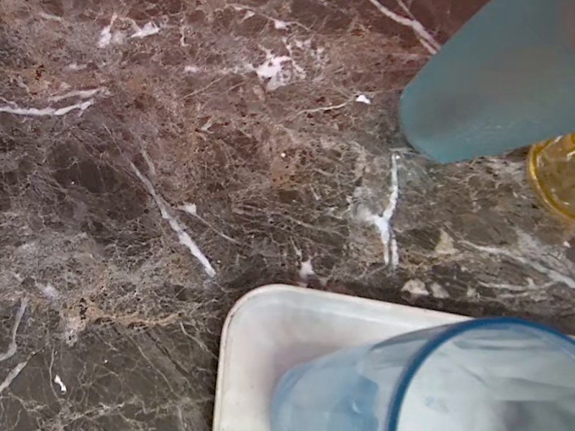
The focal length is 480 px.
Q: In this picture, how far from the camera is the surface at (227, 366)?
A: Looks like 282 mm.
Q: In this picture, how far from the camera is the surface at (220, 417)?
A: Looks like 273 mm.
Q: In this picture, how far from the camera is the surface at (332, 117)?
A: Looks like 354 mm.
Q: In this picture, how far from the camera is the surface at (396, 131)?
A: Looks like 367 mm.
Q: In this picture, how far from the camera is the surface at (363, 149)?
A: Looks like 355 mm.
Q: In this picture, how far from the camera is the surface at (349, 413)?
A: Looks like 183 mm.
